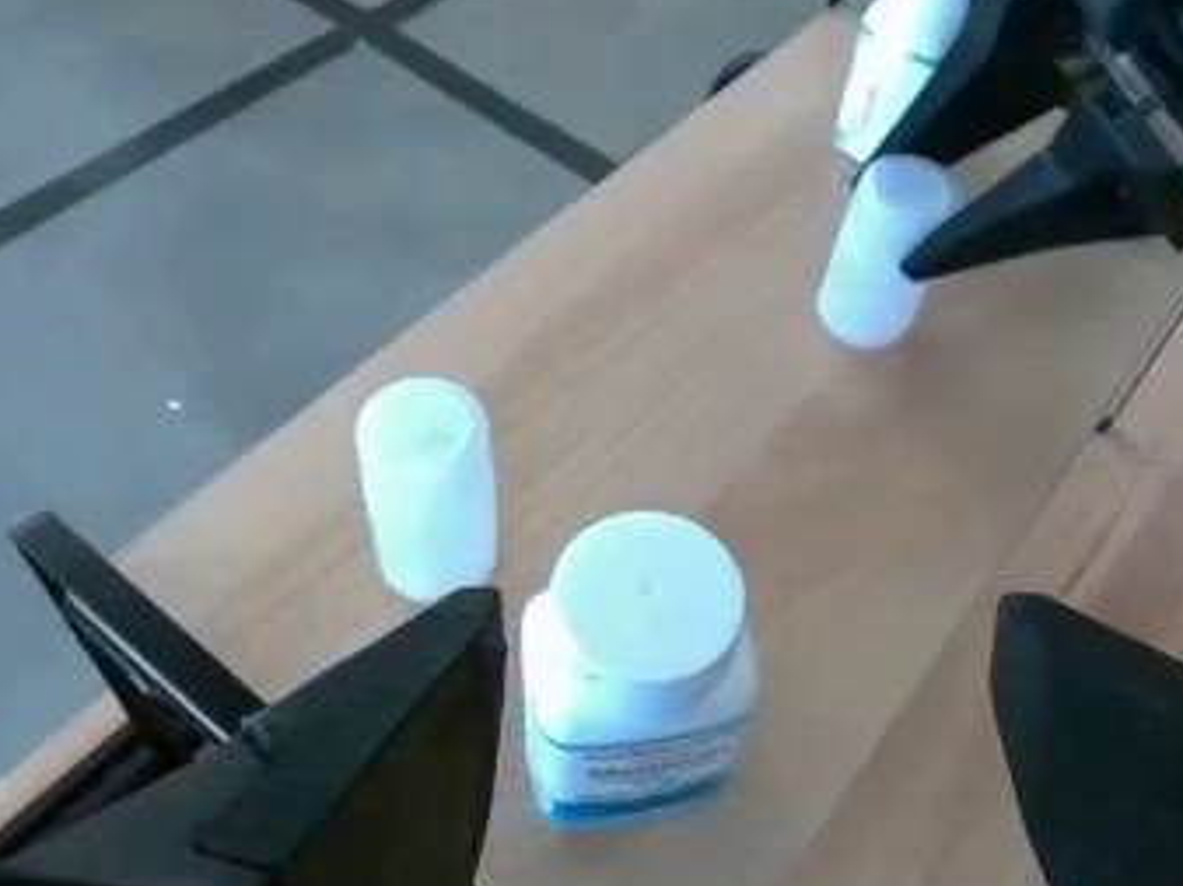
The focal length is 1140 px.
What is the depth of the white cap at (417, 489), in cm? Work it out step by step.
Actual size ≈ 3.3 cm
Edge pixels: (362, 497), (494, 480)
Size in the image = √((494 − 362)² + (497 − 480)²) = 133 px
Distance = focal length × actual size / size in the image = 1140 × 3.3 / 133 = 28.3 cm
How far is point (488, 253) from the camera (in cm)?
177.9
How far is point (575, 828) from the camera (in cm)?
27.9
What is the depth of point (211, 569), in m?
0.317
